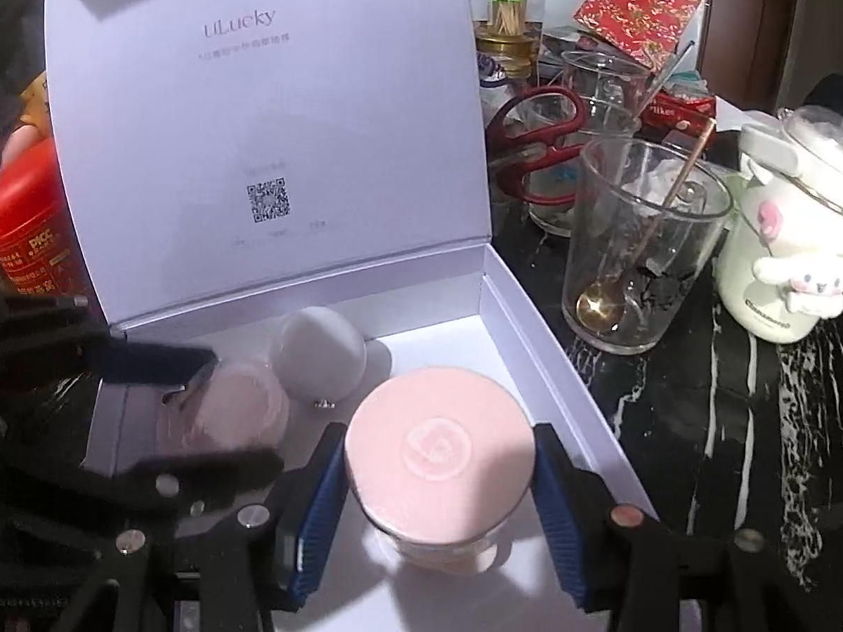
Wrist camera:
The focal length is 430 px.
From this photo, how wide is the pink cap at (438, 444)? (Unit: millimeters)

Around 47 millimeters, I'd say.

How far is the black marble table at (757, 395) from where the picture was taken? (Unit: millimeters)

224 millimeters.

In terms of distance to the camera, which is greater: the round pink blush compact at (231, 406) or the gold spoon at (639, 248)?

That would be the gold spoon.

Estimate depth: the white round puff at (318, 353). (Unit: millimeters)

It's about 203 millimeters away.

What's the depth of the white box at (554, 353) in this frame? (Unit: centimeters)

About 18.8 centimeters.

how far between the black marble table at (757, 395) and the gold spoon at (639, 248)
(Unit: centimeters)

Best guess: 14.4 centimeters.

